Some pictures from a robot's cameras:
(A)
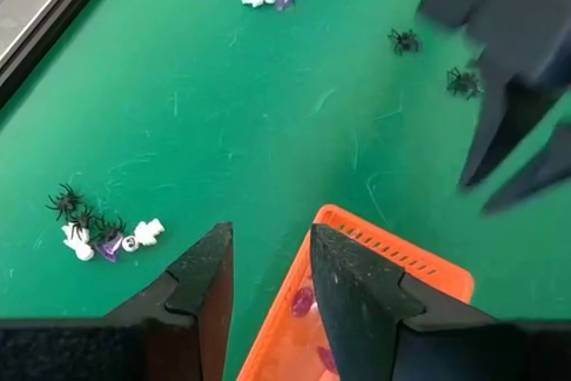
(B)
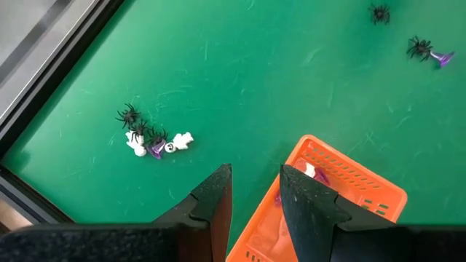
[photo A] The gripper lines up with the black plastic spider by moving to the left.
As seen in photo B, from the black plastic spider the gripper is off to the left.
